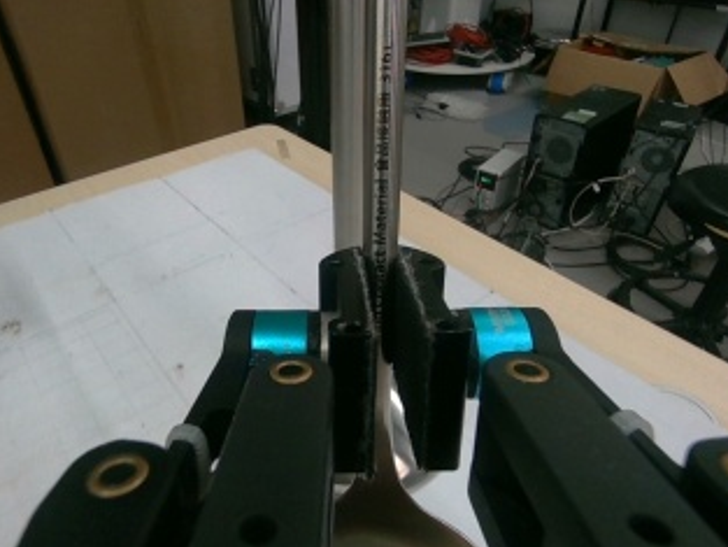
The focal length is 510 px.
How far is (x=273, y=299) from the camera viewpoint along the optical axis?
0.42 metres

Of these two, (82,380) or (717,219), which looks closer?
(82,380)

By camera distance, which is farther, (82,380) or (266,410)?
(82,380)

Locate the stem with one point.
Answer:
[382,143]

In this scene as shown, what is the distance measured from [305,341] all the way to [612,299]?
4.699ft

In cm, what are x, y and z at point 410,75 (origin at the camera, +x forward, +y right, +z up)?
(291.3, 26.0, 113.2)

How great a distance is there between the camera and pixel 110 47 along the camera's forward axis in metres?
1.66

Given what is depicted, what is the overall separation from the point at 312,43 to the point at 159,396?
3.901 feet

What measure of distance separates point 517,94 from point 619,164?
122.1cm

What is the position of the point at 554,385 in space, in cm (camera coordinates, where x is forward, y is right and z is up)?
(6.8, 2.5, -1.5)

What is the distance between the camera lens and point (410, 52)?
2.77 meters

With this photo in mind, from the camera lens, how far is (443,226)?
0.53 meters

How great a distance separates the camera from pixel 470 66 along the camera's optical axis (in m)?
2.74

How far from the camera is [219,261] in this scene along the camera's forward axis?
465 mm

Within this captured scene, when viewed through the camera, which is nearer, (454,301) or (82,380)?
(82,380)

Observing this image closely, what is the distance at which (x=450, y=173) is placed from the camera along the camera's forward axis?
6.737 feet

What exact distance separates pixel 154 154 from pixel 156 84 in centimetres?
26.6

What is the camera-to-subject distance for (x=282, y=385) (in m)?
0.07
